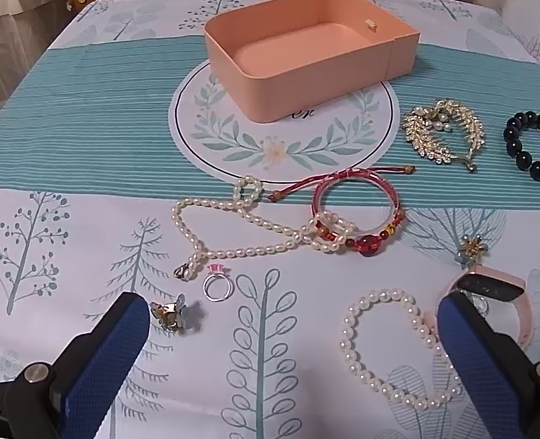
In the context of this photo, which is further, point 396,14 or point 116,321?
point 396,14

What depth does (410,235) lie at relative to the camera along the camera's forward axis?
0.234 metres

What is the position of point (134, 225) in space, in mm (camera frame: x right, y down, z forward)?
(-95, 5, 247)

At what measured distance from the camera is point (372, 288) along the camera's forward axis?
8.50 inches

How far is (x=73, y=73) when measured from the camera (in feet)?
1.182

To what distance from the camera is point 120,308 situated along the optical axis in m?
0.102

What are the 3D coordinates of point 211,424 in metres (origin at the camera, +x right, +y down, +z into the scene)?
(-0.033, 0.113, 0.177)

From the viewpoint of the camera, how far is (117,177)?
0.271 meters

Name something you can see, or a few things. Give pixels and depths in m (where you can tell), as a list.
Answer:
- red cord bracelet (358, 207)
- gold leaf brooch (445, 131): 0.284 m
- small pearl bracelet (395, 348)
- pink watch (502, 298): 0.200 m
- long pearl string (240, 229)
- pink box (305, 52): 0.351 m

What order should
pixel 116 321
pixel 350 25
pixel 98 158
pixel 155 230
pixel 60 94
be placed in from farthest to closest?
pixel 350 25 → pixel 60 94 → pixel 98 158 → pixel 155 230 → pixel 116 321

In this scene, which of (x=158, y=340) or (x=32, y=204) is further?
(x=32, y=204)

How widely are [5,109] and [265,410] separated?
41.4 cm

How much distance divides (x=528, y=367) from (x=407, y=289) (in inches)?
5.85

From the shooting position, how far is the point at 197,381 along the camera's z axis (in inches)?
7.49

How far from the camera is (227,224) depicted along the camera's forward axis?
0.245 metres

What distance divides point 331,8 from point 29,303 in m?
0.416

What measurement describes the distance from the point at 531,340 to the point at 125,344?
9.10 inches

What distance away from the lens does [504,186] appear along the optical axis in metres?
0.252
